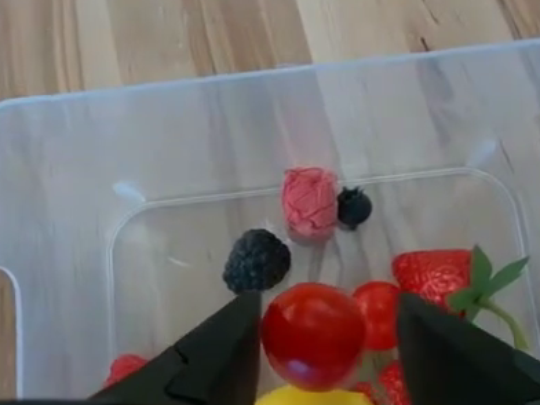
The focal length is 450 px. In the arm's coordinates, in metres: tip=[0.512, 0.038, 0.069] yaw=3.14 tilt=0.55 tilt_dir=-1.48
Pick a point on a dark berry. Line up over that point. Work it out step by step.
Dark berry: at (258, 262)
Going straight down, the gripper lands at: (338, 314)
Error right in the image ≈ -0.027 m
Error up in the image ≈ 0.020 m
Image right, in the arm's axes = (cos(yaw), sin(yaw)) = (cos(3.14), sin(3.14)) = (-1.000, 0.002)
Image up, in the arm's axes = (-sin(yaw), cos(yaw)) = (-0.002, -1.000)
Move = error right * image right + error up * image up = -0.027 * (-1.000, 0.002) + 0.020 * (-0.002, -1.000) = (0.027, -0.020) m
New position = tip + move = (0.512, 0.038) + (0.027, -0.020) = (0.539, 0.018) m
Distance to move = sqrt(0.027^2 + (-0.020)^2) = 0.034 m
Lined up to begin with (within 0.02 m)? 0.034 >= 0.02, so no
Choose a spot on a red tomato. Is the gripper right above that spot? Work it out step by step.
Red tomato: at (313, 328)
Going straight down, the gripper lands at: (338, 314)
Error right in the image ≈ -0.006 m
Error up in the image ≈ -0.003 m
Image right, in the arm's axes = (cos(yaw), sin(yaw)) = (cos(3.14), sin(3.14)) = (-1.000, 0.002)
Image up, in the arm's axes = (-sin(yaw), cos(yaw)) = (-0.002, -1.000)
Move = error right * image right + error up * image up = -0.006 * (-1.000, 0.002) + (-0.003) * (-0.002, -1.000) = (0.006, 0.003) m
New position = tip + move = (0.512, 0.038) + (0.006, 0.003) = (0.518, 0.041) m
Distance to move = sqrt(0.006^2 + 0.003^2) = 0.007 m
Lined up (within 0.02 m)? 0.007 < 0.02, so yes
